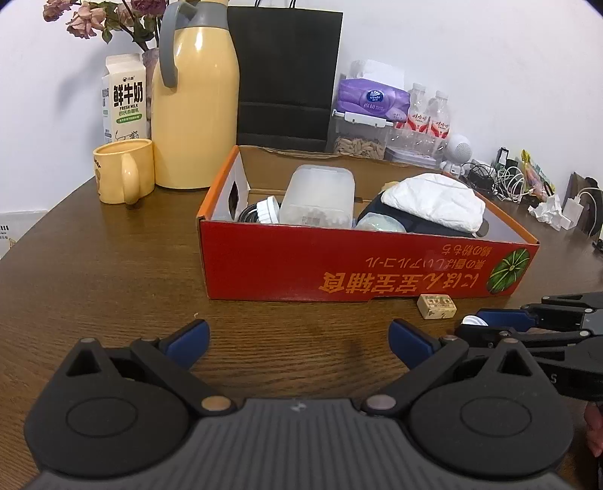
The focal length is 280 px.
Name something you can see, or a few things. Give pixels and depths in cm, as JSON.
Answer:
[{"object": "yellow thermos", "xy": [196, 102], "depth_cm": 33.0}, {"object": "black paper bag", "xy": [286, 72], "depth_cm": 43.9}, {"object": "yellow mug", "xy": [123, 170], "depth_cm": 29.2}, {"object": "frosted plastic container", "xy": [317, 196], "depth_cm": 24.8}]

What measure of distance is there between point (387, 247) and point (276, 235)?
79 millimetres

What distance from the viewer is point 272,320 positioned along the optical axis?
0.20 m

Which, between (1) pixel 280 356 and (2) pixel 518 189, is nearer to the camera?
(1) pixel 280 356

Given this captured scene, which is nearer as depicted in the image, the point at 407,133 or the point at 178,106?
the point at 178,106

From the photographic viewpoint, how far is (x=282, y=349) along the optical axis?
0.18 metres

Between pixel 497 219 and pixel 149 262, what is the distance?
1.297 feet

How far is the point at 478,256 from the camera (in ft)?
0.69

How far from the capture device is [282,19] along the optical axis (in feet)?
1.25

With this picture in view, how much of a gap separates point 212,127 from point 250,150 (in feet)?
0.23

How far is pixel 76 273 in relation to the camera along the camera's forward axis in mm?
213

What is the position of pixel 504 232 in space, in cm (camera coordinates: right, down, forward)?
(24.5, -2.3, 27.1)

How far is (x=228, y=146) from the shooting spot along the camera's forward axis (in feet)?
1.32

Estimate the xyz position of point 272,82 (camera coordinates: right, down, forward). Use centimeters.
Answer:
(-4.9, -31.0, 44.9)

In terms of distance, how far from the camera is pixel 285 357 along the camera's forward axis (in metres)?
0.18

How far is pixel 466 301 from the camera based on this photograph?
0.792 ft

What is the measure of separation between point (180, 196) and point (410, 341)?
36.1 centimetres

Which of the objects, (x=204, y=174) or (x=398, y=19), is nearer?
(x=204, y=174)
